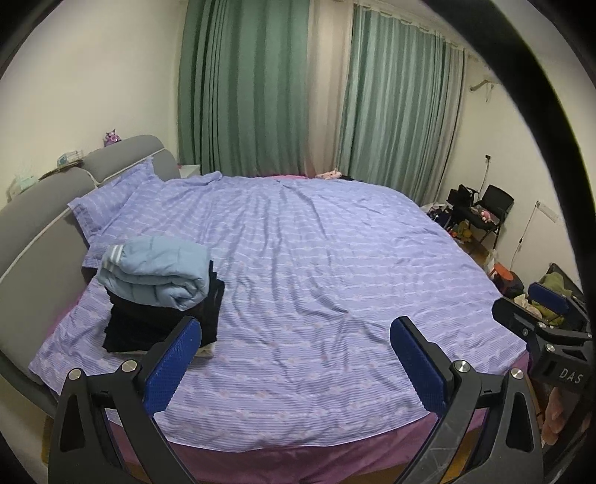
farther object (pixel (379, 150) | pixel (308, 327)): pixel (379, 150)
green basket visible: no
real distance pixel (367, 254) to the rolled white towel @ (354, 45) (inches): rolled white towel not visible
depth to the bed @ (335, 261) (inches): 33.6
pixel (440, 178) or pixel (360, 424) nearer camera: pixel (360, 424)
